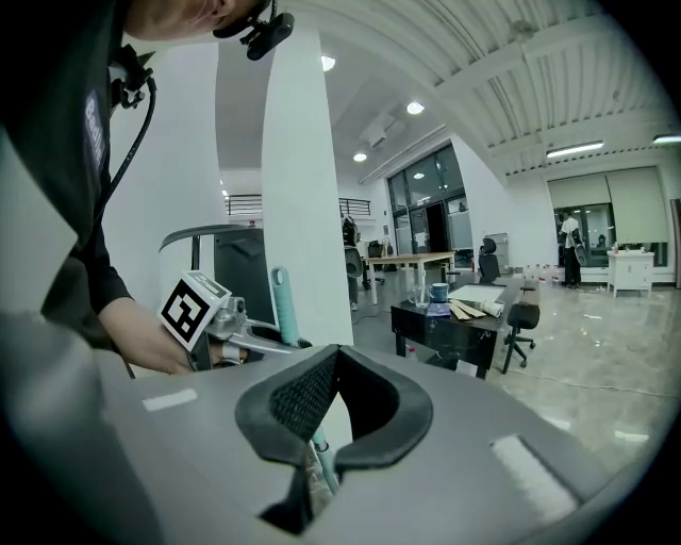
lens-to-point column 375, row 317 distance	2.13 m
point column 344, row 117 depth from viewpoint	3.97 m
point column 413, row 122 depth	4.24 m
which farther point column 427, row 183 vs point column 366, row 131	point column 427, row 183
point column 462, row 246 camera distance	4.77 m
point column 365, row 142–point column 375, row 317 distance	6.29 m
